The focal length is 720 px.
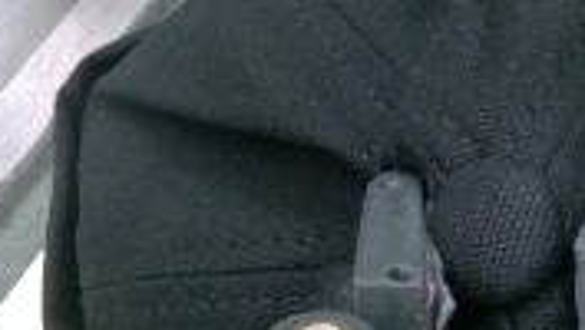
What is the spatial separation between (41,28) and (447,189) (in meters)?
1.855

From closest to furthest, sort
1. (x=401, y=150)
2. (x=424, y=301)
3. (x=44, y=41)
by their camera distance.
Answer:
(x=424, y=301)
(x=401, y=150)
(x=44, y=41)

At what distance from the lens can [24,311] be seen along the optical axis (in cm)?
55.6

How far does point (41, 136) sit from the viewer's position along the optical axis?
1.597 meters

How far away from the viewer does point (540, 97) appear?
103mm

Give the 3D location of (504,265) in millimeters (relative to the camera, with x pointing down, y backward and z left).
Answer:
(13, -87, -27)

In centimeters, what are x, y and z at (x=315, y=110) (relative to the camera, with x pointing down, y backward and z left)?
(-0.9, -12.3, -0.4)

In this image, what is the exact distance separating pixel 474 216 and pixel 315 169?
0.038 metres

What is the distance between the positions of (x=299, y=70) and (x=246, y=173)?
0.82 inches

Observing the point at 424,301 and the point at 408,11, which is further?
the point at 408,11

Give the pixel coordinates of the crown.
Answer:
(259,87)

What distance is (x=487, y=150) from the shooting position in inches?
3.93

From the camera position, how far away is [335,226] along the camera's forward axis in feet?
0.374

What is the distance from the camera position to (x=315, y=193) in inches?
4.72

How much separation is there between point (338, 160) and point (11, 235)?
1.472 m

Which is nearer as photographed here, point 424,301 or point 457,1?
point 424,301

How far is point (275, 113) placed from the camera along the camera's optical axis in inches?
5.00

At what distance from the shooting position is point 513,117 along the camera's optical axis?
10.2 centimetres
